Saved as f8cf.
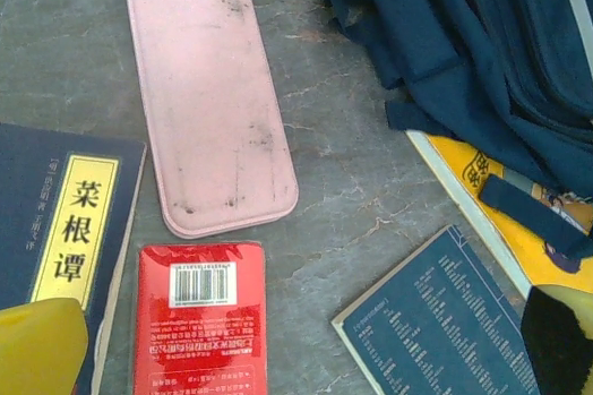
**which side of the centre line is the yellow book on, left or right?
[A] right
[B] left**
A

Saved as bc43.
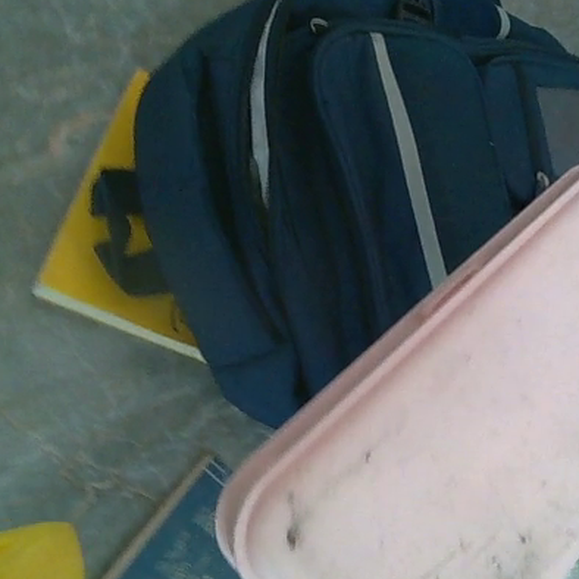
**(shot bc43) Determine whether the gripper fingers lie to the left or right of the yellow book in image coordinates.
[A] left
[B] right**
B

